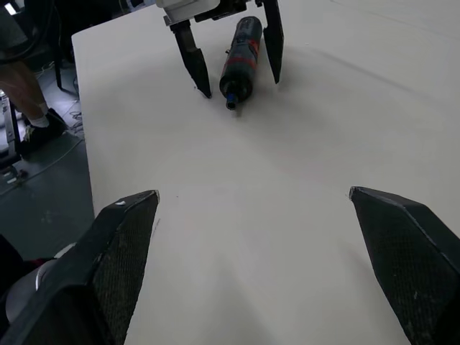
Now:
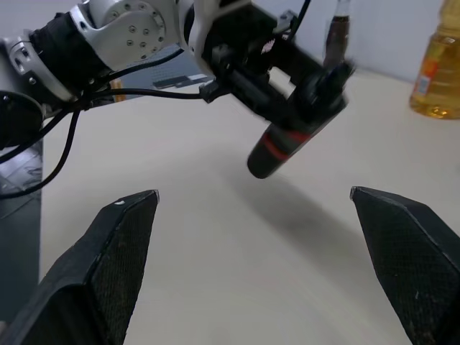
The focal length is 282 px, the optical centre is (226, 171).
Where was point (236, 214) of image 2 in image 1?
[285, 87]
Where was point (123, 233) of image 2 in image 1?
on the gripper
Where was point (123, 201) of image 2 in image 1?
on the gripper
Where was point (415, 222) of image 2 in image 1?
on the gripper
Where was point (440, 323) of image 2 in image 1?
on the gripper
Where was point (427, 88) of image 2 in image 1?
out of view
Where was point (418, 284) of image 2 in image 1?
on the gripper
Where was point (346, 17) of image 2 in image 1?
out of view
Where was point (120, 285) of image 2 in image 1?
on the gripper
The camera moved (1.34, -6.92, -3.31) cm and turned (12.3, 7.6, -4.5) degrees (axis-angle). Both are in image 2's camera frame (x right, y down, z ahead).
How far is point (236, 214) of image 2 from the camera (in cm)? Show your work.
Same point in image 1: (285, 87)
Lens distortion: small
With the camera's turn undone = (285, 87) rotated by (-12.3, -7.6, 4.5) degrees = (249, 154)
Disparity in y = 154 - 214 = -60 px
Pixels from centre = 154 - 171 = -17 px
Depth = (focal length × move down - pixels from centre × move ahead) / disparity = (282 × (-6.92) - (-17) × (-3.31)) / (-60) = (-1951.44 - 56.27) / (-60) = -2007.71 / (-60) = 33.5 cm
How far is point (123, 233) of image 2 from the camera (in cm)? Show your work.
Same point in image 1: it moves with the camera, so can't triangulate
Depth ≈ 7.2 cm
